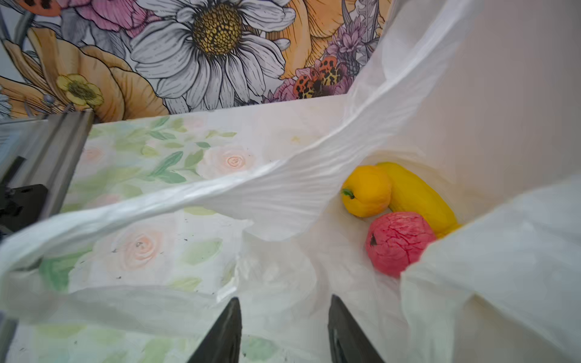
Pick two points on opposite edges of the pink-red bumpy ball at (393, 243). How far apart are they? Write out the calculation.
Real size ≈ 7.0 cm
Edges: (372, 262), (422, 217)
Size in the image = sqrt((422 - 372)^2 + (262 - 217)^2) = 67 px
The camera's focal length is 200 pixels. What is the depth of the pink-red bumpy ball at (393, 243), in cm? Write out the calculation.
Depth = focal length * real size / size in the image = 200 * 7.0 / 67 = 20.9 cm
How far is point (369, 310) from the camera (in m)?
0.214
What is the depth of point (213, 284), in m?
0.220
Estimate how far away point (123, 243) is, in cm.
24.3
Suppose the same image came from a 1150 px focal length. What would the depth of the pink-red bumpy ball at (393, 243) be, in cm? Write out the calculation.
Depth = focal length * real size / size in the image = 1150 * 7.0 / 67 = 120.1 cm
